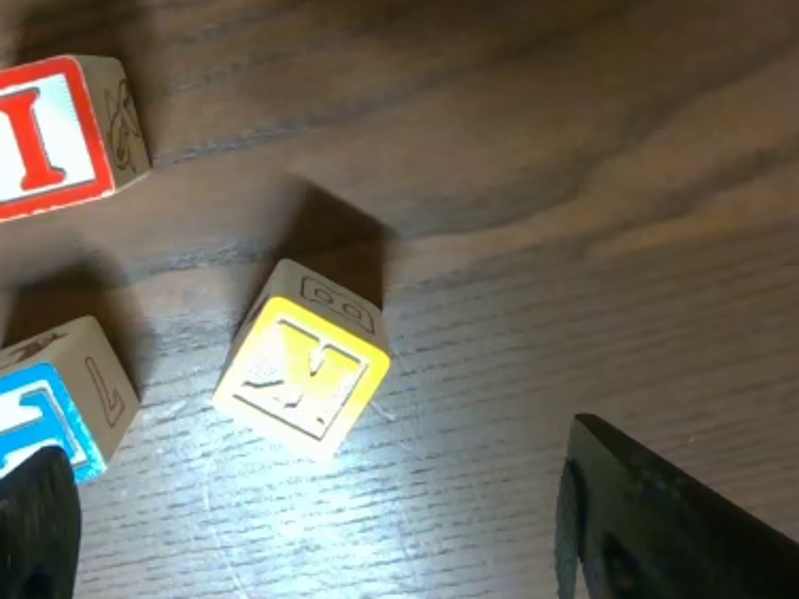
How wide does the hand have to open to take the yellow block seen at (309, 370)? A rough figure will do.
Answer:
The yellow block seen at (309, 370): about 3 cm.
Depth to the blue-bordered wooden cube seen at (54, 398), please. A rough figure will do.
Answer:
16 cm.
